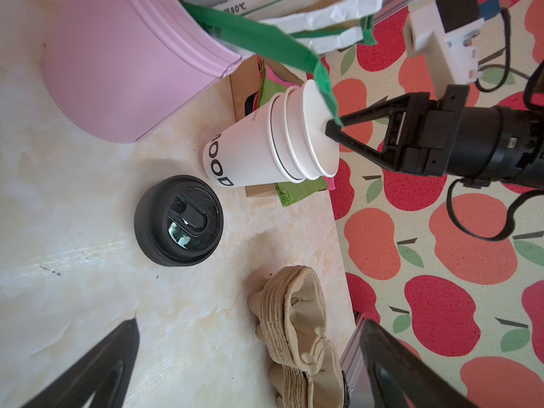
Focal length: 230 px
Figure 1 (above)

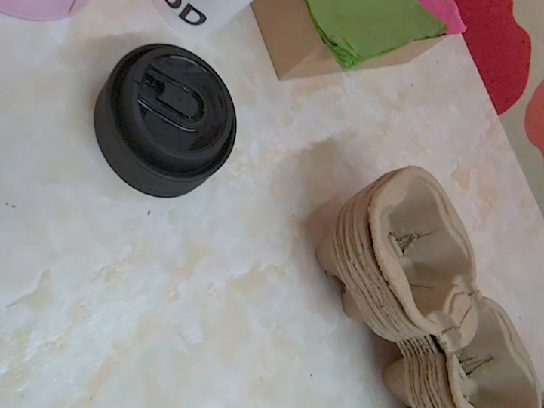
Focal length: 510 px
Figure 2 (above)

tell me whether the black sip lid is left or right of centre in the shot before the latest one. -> Left.
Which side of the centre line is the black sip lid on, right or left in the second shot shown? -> Left.
